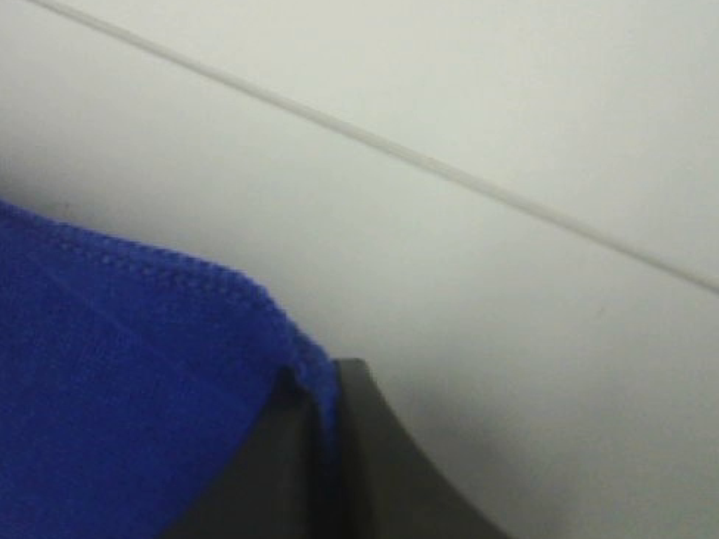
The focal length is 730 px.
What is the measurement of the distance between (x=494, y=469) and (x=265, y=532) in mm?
151

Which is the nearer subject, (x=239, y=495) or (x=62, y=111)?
(x=239, y=495)

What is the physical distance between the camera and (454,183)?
239 millimetres

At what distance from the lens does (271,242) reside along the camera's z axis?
236mm

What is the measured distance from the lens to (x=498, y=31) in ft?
0.845

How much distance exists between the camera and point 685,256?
22.9cm

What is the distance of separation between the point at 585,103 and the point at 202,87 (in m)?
0.131

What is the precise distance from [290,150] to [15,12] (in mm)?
126

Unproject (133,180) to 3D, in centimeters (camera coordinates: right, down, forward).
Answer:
(-7.7, -3.0, 24.5)

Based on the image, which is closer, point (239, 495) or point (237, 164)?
point (239, 495)

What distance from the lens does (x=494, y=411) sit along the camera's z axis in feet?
0.711

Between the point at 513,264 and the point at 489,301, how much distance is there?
14 mm

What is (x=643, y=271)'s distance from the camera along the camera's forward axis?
229 mm

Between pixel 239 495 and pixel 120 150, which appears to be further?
pixel 120 150

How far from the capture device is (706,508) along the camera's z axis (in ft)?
0.680

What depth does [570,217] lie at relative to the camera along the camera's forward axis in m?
0.235

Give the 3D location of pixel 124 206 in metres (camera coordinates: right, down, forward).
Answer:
(-0.079, -0.021, 0.242)
